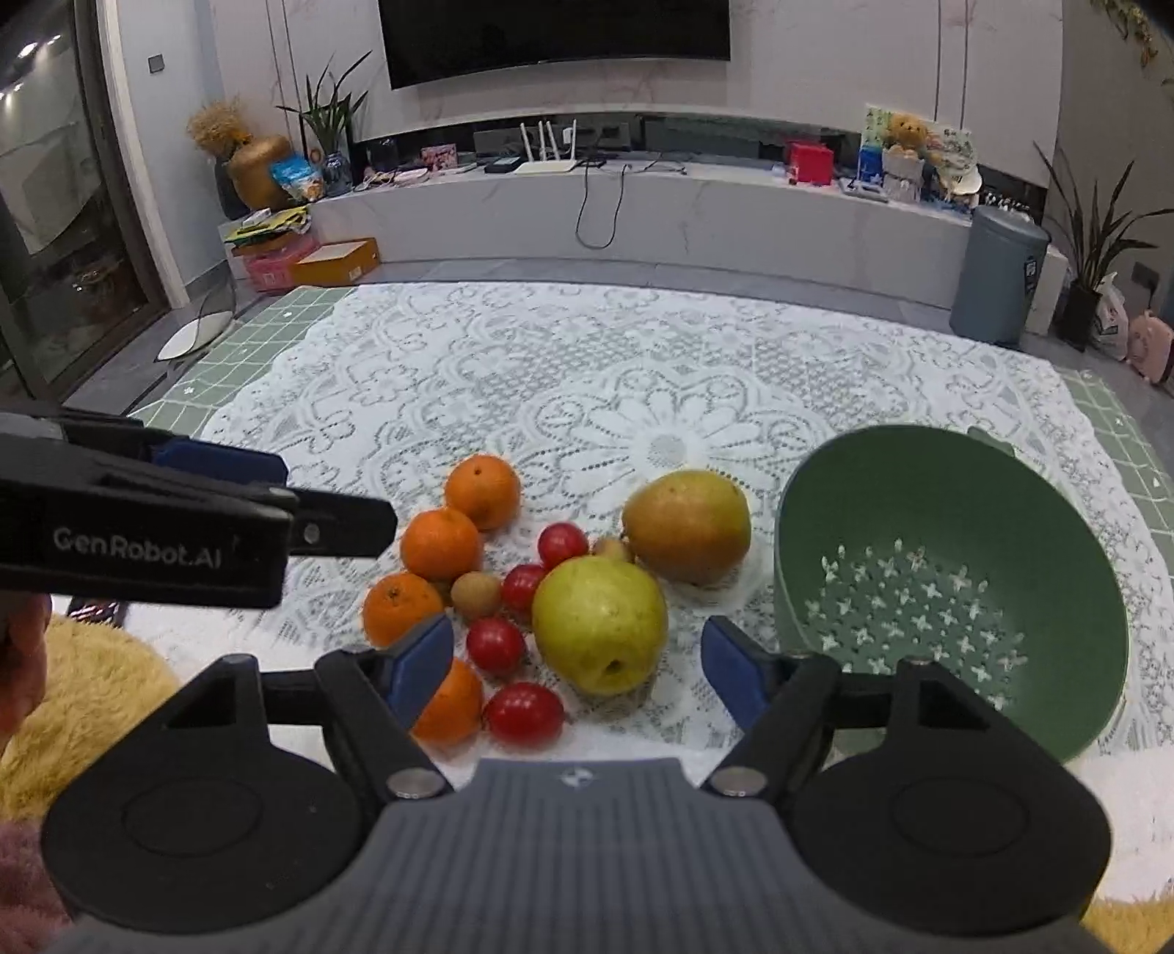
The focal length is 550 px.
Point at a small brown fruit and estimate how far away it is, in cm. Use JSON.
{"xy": [475, 594], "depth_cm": 28.4}
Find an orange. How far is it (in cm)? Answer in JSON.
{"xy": [483, 485], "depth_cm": 32.2}
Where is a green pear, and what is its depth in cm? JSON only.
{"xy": [596, 614], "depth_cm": 23.1}
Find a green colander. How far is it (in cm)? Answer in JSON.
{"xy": [919, 541], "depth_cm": 29.0}
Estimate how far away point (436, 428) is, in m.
0.423
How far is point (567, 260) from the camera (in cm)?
173.7
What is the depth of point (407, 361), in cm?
50.9
